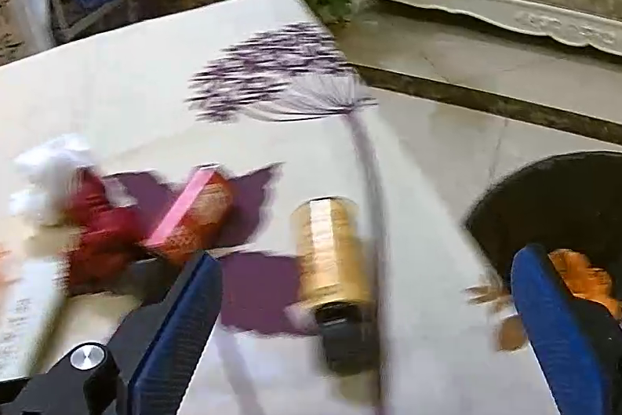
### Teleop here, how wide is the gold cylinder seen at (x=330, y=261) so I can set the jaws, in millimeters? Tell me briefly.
roughly 24 millimeters

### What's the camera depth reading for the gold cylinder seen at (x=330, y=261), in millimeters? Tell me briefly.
178 millimeters or so.

